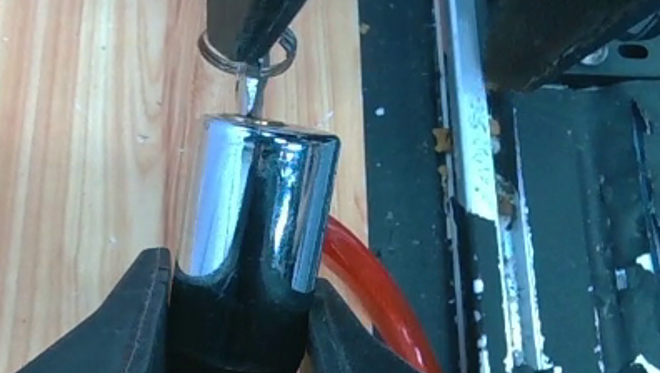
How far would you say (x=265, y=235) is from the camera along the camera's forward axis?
0.11m

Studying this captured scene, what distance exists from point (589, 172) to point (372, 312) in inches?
3.77

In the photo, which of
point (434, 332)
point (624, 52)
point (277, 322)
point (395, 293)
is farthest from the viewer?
point (624, 52)

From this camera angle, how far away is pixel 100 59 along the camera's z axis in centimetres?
25.7

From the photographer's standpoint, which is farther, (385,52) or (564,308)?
(385,52)

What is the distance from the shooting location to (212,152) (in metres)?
0.11

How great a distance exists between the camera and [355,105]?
0.856 feet

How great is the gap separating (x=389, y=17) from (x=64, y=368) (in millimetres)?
238

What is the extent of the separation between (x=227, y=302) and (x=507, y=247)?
0.15m

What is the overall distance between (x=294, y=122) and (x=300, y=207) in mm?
143

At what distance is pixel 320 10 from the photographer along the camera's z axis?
27.5 centimetres

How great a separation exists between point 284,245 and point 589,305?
0.525 ft

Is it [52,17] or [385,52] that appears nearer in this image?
[52,17]

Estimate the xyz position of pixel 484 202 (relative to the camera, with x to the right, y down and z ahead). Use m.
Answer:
(0.052, 0.006, 0.253)

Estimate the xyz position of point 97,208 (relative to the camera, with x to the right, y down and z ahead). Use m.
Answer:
(-0.079, 0.008, 0.236)

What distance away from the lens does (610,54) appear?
0.890 ft

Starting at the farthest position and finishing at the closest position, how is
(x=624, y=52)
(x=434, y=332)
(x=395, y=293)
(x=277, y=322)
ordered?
(x=624, y=52) > (x=434, y=332) > (x=395, y=293) > (x=277, y=322)

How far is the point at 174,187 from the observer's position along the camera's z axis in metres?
0.24

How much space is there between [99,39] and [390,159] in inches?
4.64

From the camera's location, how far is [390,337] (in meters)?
0.23

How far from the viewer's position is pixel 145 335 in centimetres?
10.1

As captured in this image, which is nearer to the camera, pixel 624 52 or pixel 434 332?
pixel 434 332

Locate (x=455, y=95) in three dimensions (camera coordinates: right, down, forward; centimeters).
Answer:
(4.5, -3.3, 27.1)
